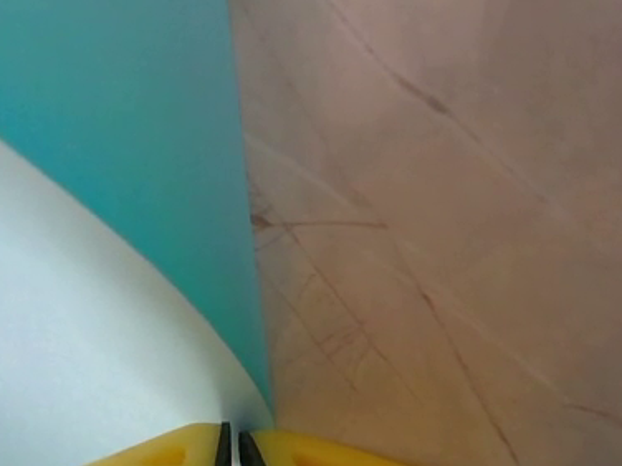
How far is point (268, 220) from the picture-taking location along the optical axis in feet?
0.228

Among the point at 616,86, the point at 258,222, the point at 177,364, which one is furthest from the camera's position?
the point at 177,364

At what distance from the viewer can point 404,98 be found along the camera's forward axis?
0.055 m

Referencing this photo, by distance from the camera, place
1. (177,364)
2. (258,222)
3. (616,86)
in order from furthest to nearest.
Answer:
1. (177,364)
2. (258,222)
3. (616,86)

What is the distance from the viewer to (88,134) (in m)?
0.076

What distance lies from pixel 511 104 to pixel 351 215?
0.062 feet

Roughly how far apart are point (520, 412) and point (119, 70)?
0.054 metres

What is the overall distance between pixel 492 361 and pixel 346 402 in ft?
0.066

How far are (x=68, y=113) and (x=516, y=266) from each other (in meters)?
0.053

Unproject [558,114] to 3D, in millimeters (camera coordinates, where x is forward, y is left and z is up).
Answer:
(51, -18, 9)

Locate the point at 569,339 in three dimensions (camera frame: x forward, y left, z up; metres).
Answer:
(0.061, -0.023, -0.009)

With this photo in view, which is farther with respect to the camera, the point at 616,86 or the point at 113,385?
the point at 113,385

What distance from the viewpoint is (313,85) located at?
59 millimetres

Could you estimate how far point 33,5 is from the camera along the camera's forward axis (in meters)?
0.069

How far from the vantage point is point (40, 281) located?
0.097 m

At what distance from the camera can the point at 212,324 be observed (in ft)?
0.271

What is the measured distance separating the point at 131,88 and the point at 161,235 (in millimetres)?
19

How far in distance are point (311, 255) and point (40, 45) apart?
0.040 meters

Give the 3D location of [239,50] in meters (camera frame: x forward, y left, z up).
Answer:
(0.060, 0.007, 0.017)

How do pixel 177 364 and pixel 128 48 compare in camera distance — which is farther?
pixel 177 364

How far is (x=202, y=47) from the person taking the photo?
0.062 m

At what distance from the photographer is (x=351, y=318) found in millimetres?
71

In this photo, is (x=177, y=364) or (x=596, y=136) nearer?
(x=596, y=136)
